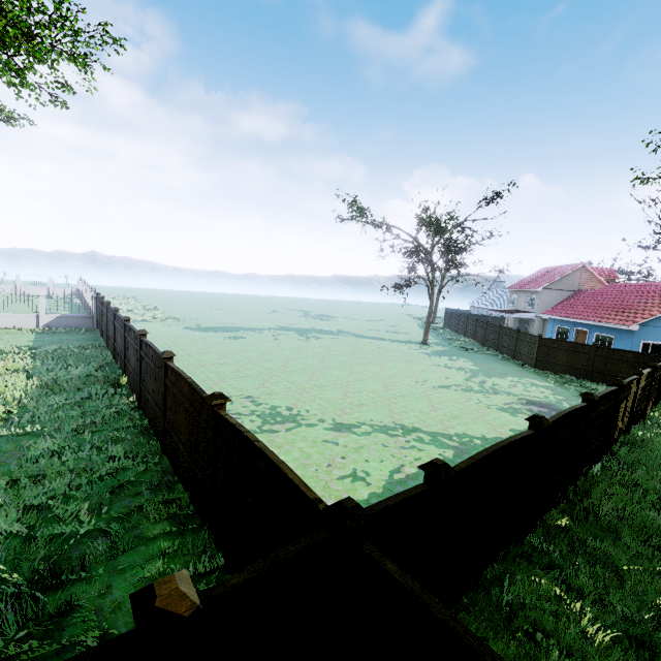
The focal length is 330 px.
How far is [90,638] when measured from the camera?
12.8ft

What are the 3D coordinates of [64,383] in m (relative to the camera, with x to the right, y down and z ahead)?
(-9.52, 1.90, 11.84)

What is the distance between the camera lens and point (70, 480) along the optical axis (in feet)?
21.6

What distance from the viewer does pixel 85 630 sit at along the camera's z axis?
161 inches

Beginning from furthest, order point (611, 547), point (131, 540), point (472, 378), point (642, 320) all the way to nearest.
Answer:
point (642, 320)
point (472, 378)
point (611, 547)
point (131, 540)

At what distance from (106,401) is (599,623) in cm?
1274

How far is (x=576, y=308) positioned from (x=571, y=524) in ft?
88.2

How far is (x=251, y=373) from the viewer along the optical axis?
15.9m

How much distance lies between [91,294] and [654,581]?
31.9m

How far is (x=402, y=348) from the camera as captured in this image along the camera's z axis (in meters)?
27.2

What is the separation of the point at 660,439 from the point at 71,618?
16.6 meters

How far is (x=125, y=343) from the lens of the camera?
12992mm

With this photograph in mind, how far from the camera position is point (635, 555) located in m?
6.03

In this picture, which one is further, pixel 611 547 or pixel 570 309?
pixel 570 309

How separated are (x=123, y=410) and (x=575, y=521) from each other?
12.0m

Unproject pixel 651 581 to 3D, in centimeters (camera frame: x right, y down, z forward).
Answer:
(531, 417, 548)

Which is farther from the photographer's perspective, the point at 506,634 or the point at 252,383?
the point at 252,383

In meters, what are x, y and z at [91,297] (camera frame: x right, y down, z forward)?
(-18.47, -2.51, 25.53)

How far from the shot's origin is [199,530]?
5.84 metres

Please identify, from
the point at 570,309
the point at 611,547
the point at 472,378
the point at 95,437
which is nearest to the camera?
the point at 611,547

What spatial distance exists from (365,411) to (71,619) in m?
9.30

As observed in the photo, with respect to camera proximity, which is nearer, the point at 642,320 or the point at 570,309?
the point at 642,320

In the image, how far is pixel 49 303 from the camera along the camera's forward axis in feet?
115
